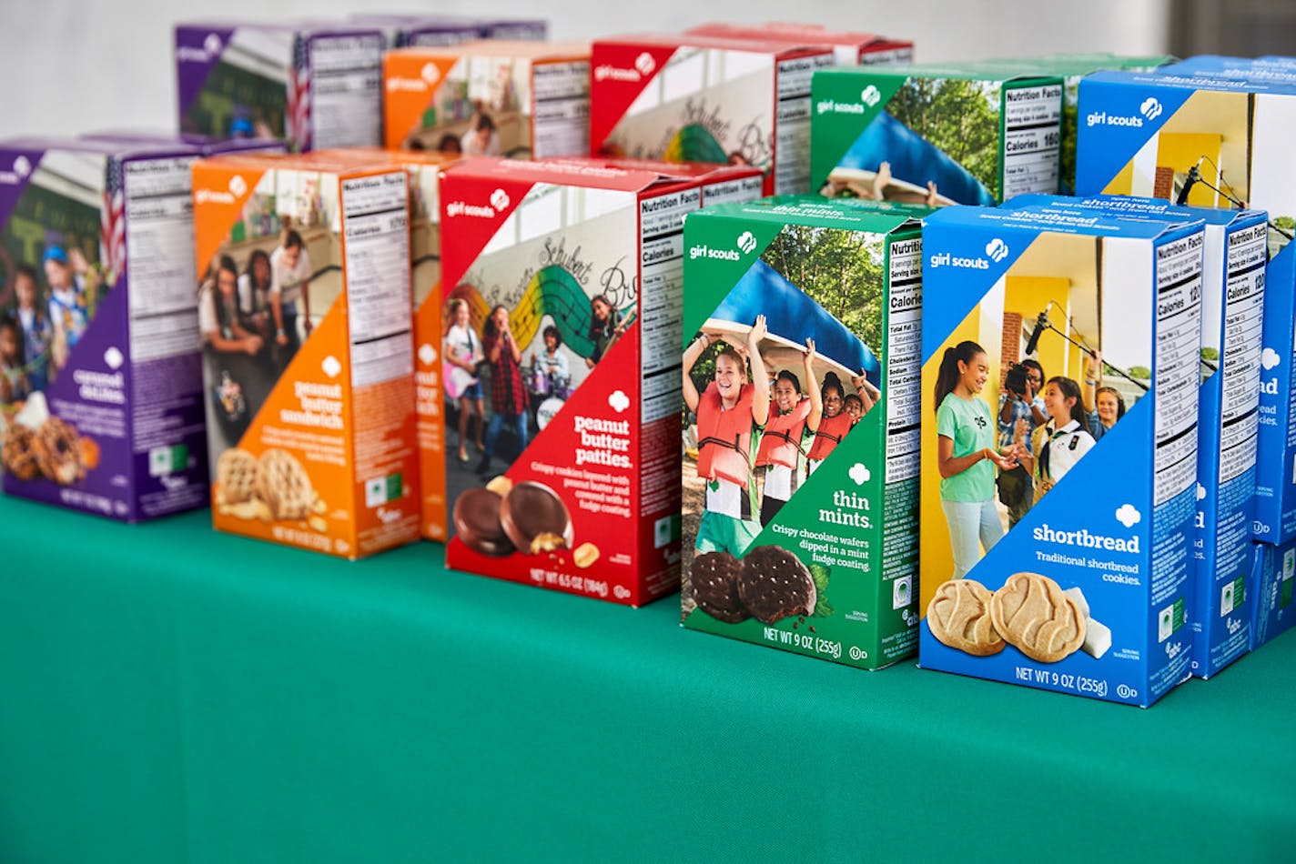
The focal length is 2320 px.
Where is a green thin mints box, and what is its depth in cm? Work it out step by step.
Position in the image: (803, 425)
Edges: (798, 195), (810, 654)
Size in pixels = sqrt((810 - 798)^2 + (654 - 195)^2) = 459 px
Physical size ≈ 19.4 cm
Distance from the camera = focal length * physical size / size in pixels = 2320 * 19.4 / 459 = 98.1 cm
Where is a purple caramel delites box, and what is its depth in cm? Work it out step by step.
Position in the image: (281, 83)
Edges: (177, 73), (379, 91)
Size in pixels = sqrt((379 - 177)^2 + (91 - 73)^2) = 203 px
Physical size ≈ 11.3 cm
Distance from the camera = focal length * physical size / size in pixels = 2320 * 11.3 / 203 = 129.1 cm
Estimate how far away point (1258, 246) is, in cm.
94.8
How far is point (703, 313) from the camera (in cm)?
100.1
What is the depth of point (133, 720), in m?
1.171
